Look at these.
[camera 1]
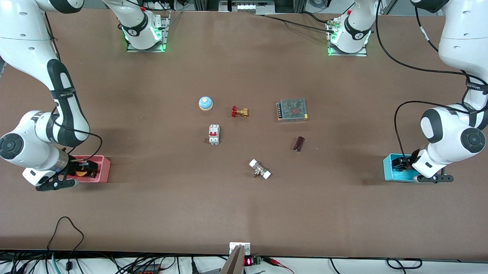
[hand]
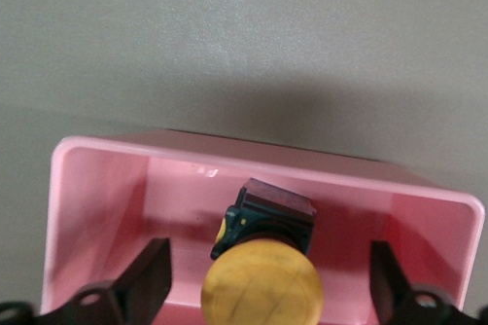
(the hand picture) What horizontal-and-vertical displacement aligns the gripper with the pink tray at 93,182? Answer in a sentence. The horizontal and vertical correction to target the pink tray at 93,182 is 64 mm to the left and 39 mm up.
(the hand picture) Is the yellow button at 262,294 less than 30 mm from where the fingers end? Nope.
